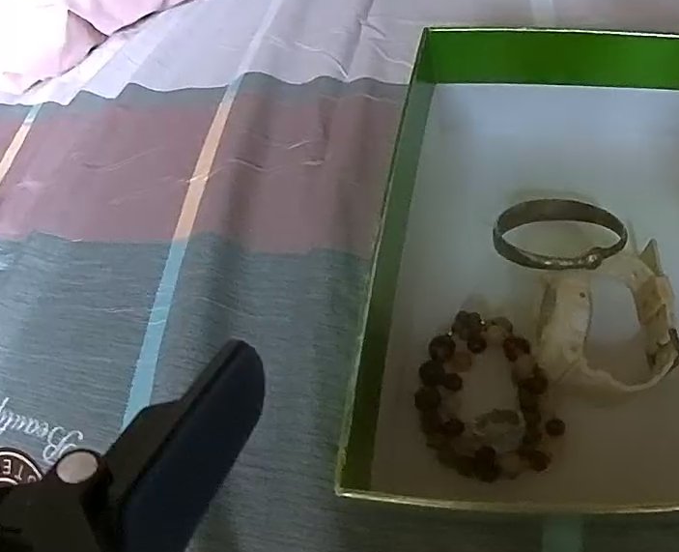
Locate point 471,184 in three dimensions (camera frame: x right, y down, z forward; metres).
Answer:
(0.067, -0.047, 0.294)

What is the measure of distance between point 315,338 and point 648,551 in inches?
6.70

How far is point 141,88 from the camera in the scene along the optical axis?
0.40 meters

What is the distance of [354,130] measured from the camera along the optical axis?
33.3 centimetres

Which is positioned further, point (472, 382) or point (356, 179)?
point (356, 179)

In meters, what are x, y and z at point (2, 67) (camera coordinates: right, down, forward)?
(-0.292, -0.150, 0.416)

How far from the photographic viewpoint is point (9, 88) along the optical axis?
0.43 meters

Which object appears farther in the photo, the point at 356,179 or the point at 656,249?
the point at 356,179

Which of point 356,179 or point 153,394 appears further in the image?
point 356,179

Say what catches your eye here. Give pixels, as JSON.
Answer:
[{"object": "cream chunky bracelet", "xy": [614, 331]}, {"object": "brown beaded bracelet", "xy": [489, 403]}, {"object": "dark metal bangle", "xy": [561, 231]}]

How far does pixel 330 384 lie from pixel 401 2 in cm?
27.8

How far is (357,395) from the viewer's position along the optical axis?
188mm

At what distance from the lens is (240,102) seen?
36.6cm

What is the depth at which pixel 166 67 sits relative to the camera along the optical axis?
41.0cm

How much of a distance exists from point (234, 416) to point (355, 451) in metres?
0.09

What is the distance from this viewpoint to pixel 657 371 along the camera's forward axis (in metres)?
0.22

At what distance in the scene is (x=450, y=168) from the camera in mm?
301

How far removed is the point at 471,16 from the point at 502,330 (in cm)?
23.2
